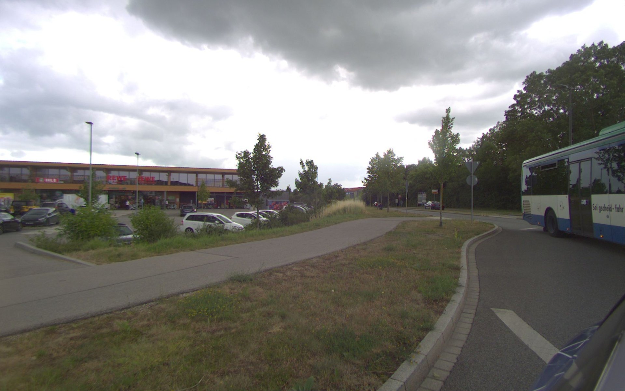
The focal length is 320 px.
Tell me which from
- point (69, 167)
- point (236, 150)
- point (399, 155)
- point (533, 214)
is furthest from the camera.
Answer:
point (69, 167)

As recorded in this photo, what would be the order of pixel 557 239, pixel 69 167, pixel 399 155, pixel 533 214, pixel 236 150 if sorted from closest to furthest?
pixel 557 239
pixel 533 214
pixel 236 150
pixel 399 155
pixel 69 167

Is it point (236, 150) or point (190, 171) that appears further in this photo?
point (190, 171)

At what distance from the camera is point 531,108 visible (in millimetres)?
36444

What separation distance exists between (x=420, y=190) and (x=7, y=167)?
8204 cm

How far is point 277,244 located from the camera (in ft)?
30.0

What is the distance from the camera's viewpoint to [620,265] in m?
6.60

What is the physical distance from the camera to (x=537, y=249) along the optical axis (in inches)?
340

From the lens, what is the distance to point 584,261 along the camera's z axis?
22.9 feet

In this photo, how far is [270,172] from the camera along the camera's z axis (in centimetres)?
1789

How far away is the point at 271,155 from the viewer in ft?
58.9

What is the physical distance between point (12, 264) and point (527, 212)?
1767cm

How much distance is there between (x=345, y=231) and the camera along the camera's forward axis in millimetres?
12630

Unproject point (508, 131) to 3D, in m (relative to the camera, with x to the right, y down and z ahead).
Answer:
(22.44, -6.49, 36.26)

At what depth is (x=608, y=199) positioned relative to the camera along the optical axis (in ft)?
27.1

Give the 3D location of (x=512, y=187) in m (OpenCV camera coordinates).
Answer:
(27.04, -0.55, 42.85)

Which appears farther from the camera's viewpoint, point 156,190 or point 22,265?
point 156,190

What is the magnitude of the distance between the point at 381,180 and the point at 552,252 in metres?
24.3

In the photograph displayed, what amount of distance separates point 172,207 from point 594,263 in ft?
209

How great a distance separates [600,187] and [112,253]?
12.3m

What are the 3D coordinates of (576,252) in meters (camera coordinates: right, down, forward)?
(6.69, 1.46, 8.07)

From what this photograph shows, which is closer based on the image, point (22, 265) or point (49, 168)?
point (22, 265)

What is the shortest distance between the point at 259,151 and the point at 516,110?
35.7 metres
